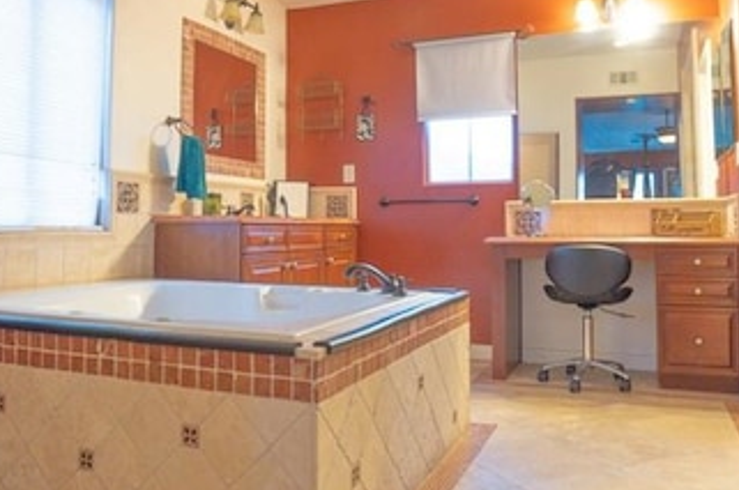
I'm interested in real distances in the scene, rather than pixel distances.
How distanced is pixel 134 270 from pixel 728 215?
3119 mm

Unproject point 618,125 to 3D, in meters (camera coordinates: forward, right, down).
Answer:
(3.86, 1.48, -0.73)

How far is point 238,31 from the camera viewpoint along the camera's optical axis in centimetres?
400

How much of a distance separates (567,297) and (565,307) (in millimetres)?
650

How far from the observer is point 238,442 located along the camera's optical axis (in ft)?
4.99

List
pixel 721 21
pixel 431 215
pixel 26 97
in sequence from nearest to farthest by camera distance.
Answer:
pixel 26 97 < pixel 721 21 < pixel 431 215

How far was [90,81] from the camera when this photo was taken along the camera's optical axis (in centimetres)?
303

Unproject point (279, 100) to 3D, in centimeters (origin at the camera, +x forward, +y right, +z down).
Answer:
(451, -64, -104)

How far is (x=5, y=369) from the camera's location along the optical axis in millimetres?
1797

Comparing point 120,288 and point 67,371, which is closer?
point 67,371

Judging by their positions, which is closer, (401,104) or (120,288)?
(120,288)

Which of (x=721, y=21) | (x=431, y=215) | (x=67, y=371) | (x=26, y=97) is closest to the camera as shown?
(x=67, y=371)

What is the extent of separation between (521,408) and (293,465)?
6.04 ft

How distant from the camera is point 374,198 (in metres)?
4.39

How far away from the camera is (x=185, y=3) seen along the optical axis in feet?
11.7

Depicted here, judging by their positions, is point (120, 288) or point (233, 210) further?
point (233, 210)

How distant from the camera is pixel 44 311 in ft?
6.07

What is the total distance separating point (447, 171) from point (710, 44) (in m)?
1.68

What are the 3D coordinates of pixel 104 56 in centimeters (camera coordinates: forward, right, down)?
(309, -131, -94)

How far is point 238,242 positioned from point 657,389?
2.25 m

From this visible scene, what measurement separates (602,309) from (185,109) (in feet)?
8.66

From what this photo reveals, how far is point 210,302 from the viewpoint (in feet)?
9.27

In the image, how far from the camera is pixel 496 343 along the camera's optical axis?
3.66 m
